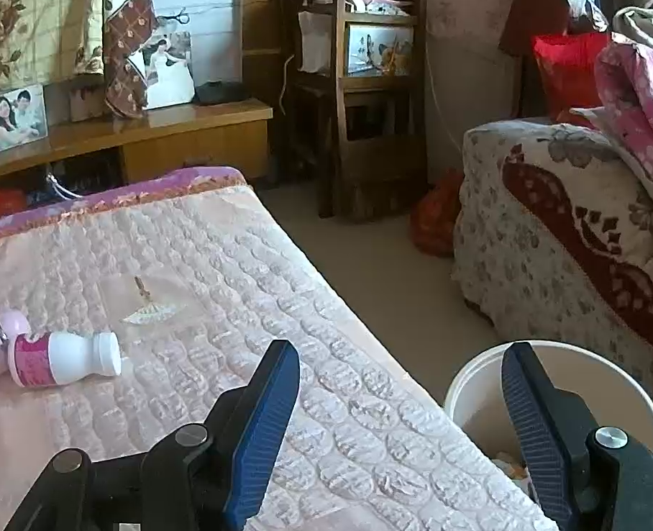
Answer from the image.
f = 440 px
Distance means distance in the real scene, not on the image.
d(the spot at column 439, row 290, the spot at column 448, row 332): 7.2 inches
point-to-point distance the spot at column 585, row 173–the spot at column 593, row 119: 4.6 inches
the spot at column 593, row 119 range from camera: 27.5 inches
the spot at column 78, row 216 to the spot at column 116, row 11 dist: 36.7 inches
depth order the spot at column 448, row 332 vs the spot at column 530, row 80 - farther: the spot at column 530, row 80
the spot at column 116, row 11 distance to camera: 45.6 inches
